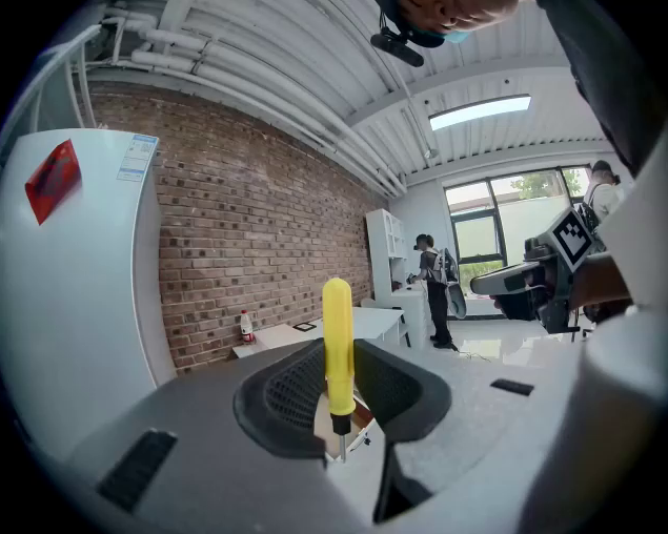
As for pixel (233,349) and pixel (311,168), the farther away is pixel (311,168).
A string stretched from pixel (416,193) to pixel (451,321) would measure 2.6 metres.
The distance from the camera to pixel (392,202) is 3.1 metres.
Pixel (236,274) and pixel (311,168) are 1.3 metres apart.
The estimated depth of pixel (356,294) from the camera is 1.9 metres.
The camera is separated from pixel (236,274) by 0.9 metres.
A string stretched from pixel (233,349) to pixel (392,202) would measure 3.5 metres.
The camera is separated from pixel (451,321) by 2.5 metres.
